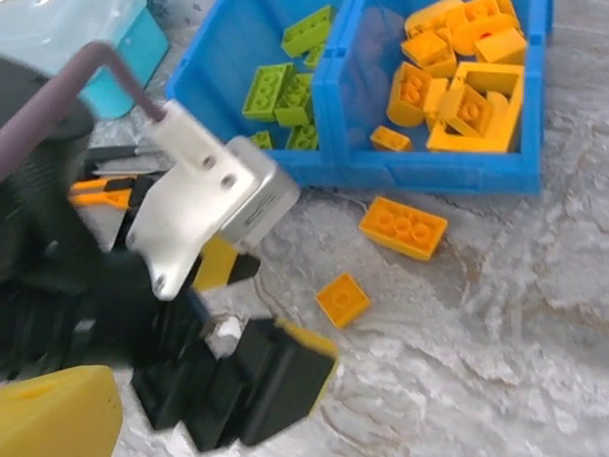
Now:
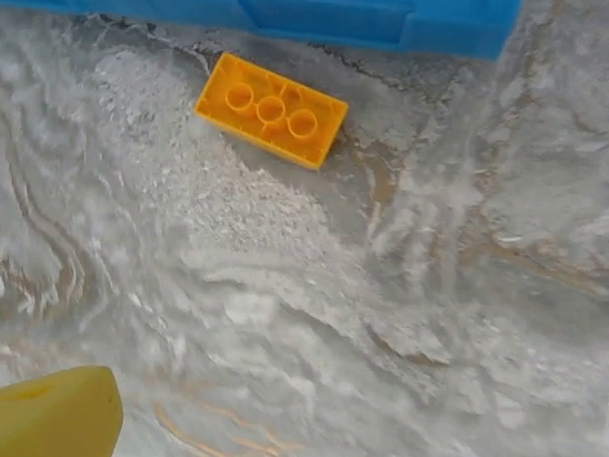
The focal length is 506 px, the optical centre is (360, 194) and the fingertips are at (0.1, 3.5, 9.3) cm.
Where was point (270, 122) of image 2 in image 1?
[401, 232]
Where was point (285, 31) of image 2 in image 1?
[413, 186]
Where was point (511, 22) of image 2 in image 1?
[538, 168]
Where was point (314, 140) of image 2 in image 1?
[427, 241]
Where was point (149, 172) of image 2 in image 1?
[329, 267]
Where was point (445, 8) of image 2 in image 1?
[500, 165]
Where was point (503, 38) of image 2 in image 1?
[542, 180]
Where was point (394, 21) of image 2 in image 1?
[473, 175]
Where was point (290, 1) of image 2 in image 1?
[416, 169]
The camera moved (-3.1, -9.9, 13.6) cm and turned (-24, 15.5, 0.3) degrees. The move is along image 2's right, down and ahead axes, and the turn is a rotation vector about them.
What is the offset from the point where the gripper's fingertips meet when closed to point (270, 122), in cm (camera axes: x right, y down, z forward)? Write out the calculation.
In image 1: (401, 232)
Lens distortion: small
Corrected for the turn = (401, 232) rotated by (24, -15.5, -0.3) degrees = (259, 10)
Parallax in y = 10 − 122 = -112 px
Pixels from centre = 10 − 194 = -184 px
Depth = (focal length × move down − pixels from centre × move ahead) ÷ parallax = (506 × (-9.9) − (-184) × 13.6) ÷ (-112) = (-5009.4 − (-2502.4)) ÷ (-112) = -2507 ÷ (-112) = 22.4 cm
Right of the camera = (x − centre x) × depth ÷ focal length = (270 − 360) × 22.4 ÷ 506 = -4.0 cm
Down from the camera = (y − centre y) × depth ÷ focal length = (122 − 194) × 22.4 ÷ 506 = -3.2 cm
From the fingertips = (right, down, depth) − fingertips = (-4.0, -3.2, 22.4) − (0.1, 3.5, 9.3) = (-4.1, -6.7, 13.1) cm
Would the fingertips close on that exact spot? no
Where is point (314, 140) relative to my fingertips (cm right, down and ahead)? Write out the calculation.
In image 1: (427, 241)
Lens distortion: small
Corrected for the turn = (427, 241) rotated by (24, -15.5, -0.3) degrees = (287, 21)
Parallax in y = 21 − 140 = -119 px
Pixels from centre = 21 − 194 = -173 px
Depth = (focal length × move down − pixels from centre × move ahead) ÷ parallax = (506 × (-9.9) − (-173) × 13.6) ÷ (-119) = (-5009.4 − (-2352.8)) ÷ (-119) = -2656.6 ÷ (-119) = 22.3 cm
Right of the camera = (x − centre x) × depth ÷ focal length = (314 − 360) × 22.3 ÷ 506 = -2.0 cm
Down from the camera = (y − centre y) × depth ÷ focal length = (140 − 194) × 22.3 ÷ 506 = -2.4 cm
From the fingertips = (right, down, depth) − fingertips = (-2.0, -2.4, 22.3) − (0.1, 3.5, 9.3) = (-2.1, -5.9, 13.0) cm
Would the fingertips close on that exact spot? no
